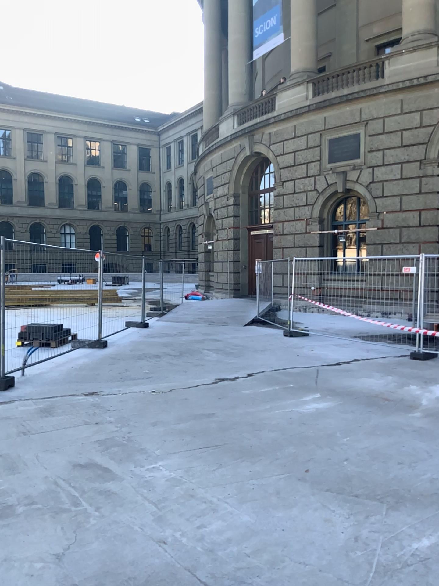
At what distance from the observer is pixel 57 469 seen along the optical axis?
3.68m

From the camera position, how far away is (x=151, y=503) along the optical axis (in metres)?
3.17

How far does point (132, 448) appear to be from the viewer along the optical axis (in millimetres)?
4137

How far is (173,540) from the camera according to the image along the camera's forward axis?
2752 mm

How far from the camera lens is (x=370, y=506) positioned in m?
3.20

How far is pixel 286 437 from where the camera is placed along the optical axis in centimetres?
449

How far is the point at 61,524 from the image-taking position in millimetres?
2900

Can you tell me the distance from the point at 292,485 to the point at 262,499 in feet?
1.05

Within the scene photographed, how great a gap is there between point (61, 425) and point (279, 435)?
2102mm

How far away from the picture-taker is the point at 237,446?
4.24 metres

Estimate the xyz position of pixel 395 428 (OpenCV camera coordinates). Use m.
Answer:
(1.74, 1.39, 4.72)

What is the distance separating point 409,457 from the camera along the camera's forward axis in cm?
400

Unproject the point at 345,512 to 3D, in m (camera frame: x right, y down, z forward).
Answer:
(0.82, 1.46, 3.11)

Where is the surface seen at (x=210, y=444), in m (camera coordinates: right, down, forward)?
(-0.07, 1.41, 4.28)
